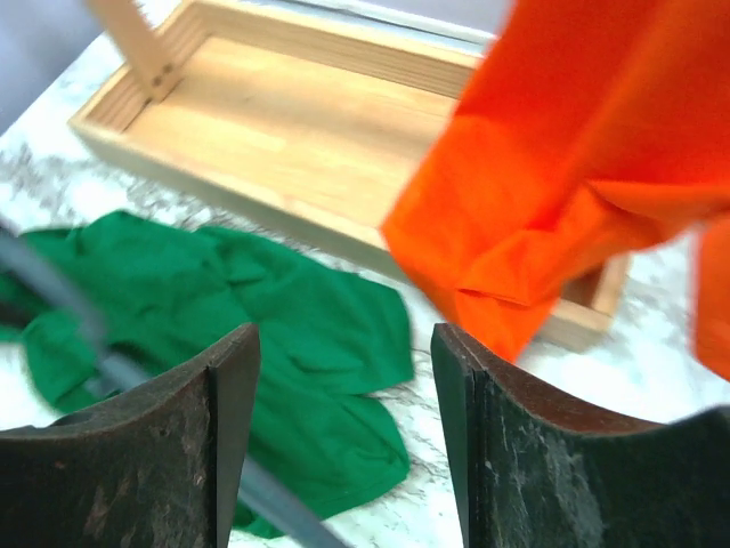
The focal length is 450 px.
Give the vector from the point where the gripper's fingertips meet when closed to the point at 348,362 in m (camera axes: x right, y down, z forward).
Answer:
(-0.009, 0.053, 0.225)

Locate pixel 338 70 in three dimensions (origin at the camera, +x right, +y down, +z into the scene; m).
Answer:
(-0.035, -0.245, 0.533)

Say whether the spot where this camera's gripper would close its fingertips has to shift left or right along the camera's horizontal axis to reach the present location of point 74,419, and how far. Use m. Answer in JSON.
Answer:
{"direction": "left", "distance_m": 0.042}

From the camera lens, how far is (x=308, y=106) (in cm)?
51.4

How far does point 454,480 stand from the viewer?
0.394 ft

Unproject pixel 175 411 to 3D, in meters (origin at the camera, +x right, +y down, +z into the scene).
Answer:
(-0.035, 0.024, 0.080)

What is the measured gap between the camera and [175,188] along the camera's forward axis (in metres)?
0.489

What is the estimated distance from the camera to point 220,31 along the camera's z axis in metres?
0.576

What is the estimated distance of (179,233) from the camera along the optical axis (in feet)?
1.437

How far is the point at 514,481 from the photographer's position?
0.237 ft

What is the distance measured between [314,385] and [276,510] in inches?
5.55

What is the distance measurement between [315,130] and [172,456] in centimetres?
46.2

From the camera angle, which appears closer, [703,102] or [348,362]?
[703,102]

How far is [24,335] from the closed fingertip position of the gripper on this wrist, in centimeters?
19.2

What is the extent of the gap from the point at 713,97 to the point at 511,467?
214 millimetres

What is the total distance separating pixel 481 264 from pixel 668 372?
0.175 meters

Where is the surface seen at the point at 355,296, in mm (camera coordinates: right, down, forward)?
(-10, 18, 393)

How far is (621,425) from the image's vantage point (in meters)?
0.064

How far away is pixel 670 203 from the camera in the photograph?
0.748 ft

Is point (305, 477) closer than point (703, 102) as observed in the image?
No

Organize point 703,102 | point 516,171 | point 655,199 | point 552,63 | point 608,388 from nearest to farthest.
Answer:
point 703,102 → point 655,199 → point 552,63 → point 608,388 → point 516,171

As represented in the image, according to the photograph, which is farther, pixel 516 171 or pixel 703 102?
pixel 516 171

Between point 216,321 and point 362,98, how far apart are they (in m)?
0.296

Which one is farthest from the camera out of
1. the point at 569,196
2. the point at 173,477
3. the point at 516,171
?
the point at 516,171

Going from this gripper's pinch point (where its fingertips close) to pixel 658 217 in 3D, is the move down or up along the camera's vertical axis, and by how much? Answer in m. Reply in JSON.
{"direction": "up", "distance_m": 0.050}

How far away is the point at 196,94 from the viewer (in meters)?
0.548

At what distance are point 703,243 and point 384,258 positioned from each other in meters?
0.238
